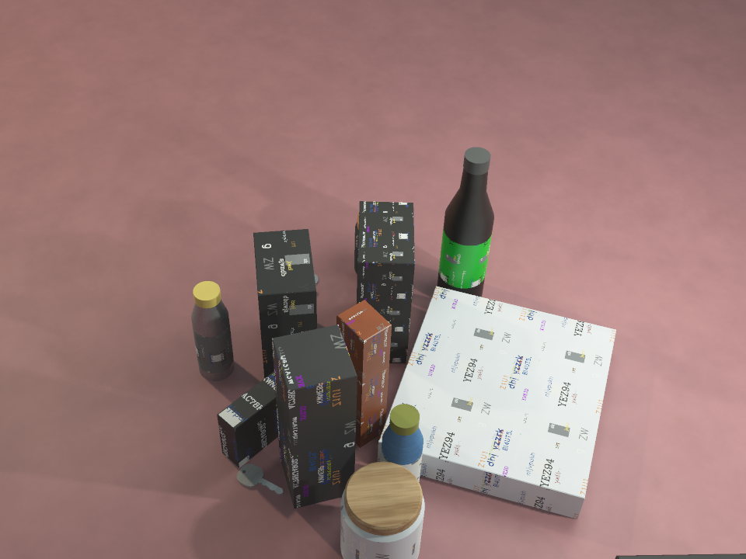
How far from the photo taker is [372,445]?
114.7 cm

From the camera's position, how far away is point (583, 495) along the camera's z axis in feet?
3.47

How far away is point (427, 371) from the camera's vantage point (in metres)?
1.17

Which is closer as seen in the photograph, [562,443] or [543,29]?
[562,443]

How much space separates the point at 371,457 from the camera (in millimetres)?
1135

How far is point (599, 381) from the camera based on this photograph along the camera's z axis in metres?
1.17

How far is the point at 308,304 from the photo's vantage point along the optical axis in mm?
1109

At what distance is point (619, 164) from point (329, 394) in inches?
29.27

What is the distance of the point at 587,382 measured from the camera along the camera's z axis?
45.83 inches

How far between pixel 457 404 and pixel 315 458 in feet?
0.63

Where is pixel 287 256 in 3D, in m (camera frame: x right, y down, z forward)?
(-0.096, -0.026, 1.130)

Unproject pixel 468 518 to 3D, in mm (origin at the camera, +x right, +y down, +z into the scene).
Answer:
(104, 258, 1085)

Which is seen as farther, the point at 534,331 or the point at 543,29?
the point at 543,29

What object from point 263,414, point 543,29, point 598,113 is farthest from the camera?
point 543,29

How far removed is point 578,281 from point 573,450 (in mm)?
307

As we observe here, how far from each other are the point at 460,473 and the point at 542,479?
0.09 m

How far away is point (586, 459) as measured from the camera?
3.578ft
